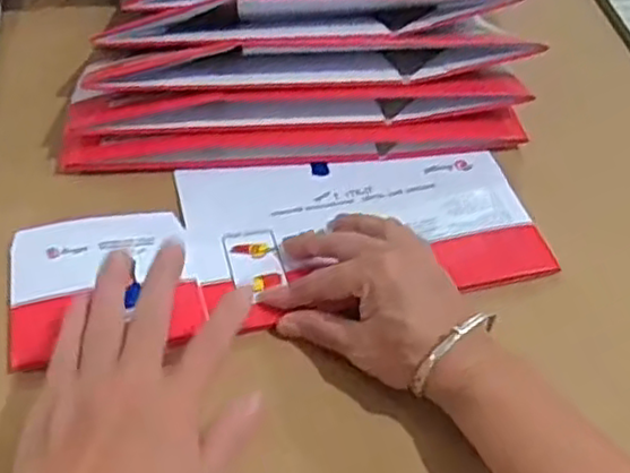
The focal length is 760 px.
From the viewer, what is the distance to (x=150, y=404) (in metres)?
0.347

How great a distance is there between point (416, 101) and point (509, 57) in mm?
78

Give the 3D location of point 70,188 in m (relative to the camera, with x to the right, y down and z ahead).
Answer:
(-0.174, -0.034, 0.544)

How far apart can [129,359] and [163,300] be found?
1.53 inches

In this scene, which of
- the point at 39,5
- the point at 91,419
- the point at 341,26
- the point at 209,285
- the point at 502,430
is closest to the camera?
the point at 91,419

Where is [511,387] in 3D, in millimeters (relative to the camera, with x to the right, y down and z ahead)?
(99, 76, 384)

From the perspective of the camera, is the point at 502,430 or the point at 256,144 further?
the point at 256,144

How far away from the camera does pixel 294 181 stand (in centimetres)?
56.2

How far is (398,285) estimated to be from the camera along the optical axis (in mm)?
417

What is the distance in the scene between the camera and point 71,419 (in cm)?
34.1

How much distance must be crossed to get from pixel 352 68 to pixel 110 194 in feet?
0.670

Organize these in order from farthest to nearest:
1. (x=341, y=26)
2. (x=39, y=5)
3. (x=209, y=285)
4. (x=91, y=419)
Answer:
(x=39, y=5) → (x=341, y=26) → (x=209, y=285) → (x=91, y=419)

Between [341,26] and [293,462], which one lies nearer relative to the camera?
[293,462]

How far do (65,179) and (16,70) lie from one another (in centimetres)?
14.5

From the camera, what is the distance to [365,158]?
0.577 meters

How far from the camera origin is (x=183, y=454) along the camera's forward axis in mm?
339

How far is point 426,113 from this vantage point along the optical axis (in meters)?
0.581

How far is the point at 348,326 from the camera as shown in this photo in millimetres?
438

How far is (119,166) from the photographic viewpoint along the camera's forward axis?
558mm

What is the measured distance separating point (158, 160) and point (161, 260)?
0.569ft

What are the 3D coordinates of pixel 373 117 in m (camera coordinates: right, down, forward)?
(0.044, -0.089, 0.576)

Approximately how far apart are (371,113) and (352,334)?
0.671 feet
